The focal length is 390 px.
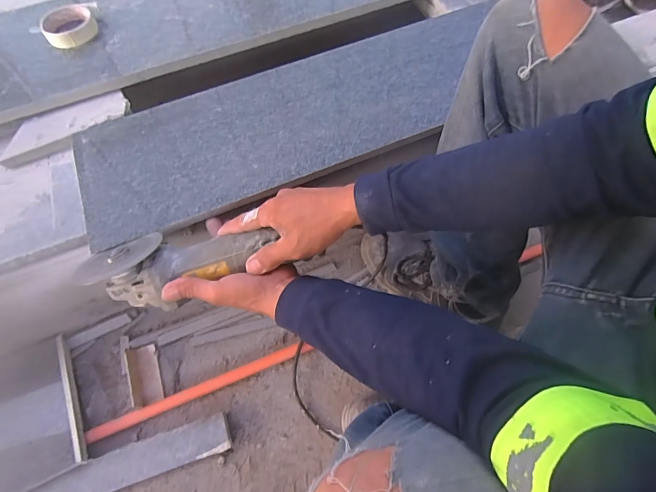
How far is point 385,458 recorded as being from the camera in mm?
268

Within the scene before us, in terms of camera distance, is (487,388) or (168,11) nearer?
(487,388)

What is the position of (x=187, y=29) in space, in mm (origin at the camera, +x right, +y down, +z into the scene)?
(-240, -372, 668)

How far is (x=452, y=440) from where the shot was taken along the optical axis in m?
0.291

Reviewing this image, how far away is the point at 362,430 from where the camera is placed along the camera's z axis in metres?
0.336

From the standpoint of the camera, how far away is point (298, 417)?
2.197ft

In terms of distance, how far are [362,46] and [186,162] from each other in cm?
34.9

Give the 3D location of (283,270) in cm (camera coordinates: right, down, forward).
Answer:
(-5.3, 2.9, 46.5)

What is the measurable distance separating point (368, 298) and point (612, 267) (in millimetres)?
236

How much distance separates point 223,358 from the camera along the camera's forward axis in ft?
2.321

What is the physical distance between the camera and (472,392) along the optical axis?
296 mm

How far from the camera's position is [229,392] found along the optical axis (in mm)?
690

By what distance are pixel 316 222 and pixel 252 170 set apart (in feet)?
0.601

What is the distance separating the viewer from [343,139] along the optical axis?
56.5cm

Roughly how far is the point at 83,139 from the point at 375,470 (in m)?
0.602

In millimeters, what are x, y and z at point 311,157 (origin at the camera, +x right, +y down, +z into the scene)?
(-23, -127, 555)

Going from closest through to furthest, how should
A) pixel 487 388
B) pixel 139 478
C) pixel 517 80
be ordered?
pixel 487 388, pixel 517 80, pixel 139 478

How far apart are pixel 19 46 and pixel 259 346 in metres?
0.659

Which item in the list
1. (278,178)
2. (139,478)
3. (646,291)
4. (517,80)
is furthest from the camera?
(139,478)

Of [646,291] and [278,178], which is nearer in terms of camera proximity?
[646,291]

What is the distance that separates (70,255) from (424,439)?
52.2 centimetres

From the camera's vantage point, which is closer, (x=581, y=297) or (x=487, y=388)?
(x=487, y=388)

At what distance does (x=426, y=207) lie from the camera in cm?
38.2
